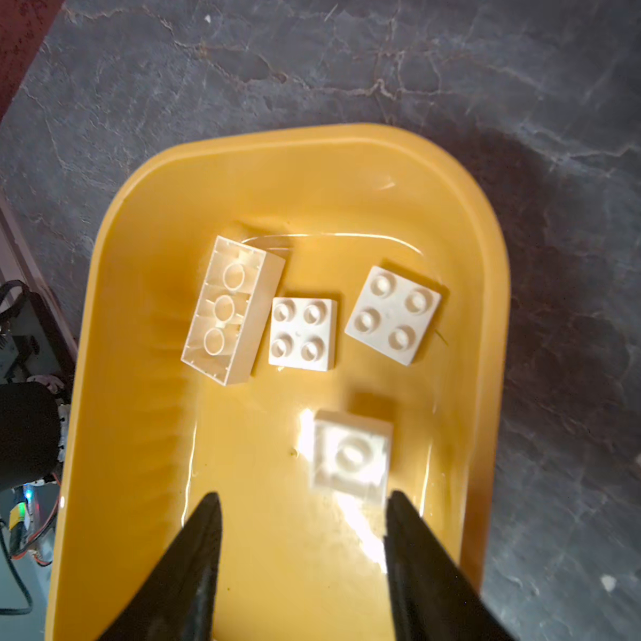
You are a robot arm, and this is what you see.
- Determine whether the gripper is lined up with the mustard-yellow tray near [291, 166] to a tolerance of 3.4 cm. Write 1 for yes and 0 for no.
- 0
- Distance between end-effector fingertips and the blurred white brick near [351, 454]?
- 6.3 cm
- would 5 cm of forward travel leave the gripper short of the mustard-yellow tray near [291, 166]
Write 1 for yes and 0 for no.
- 1
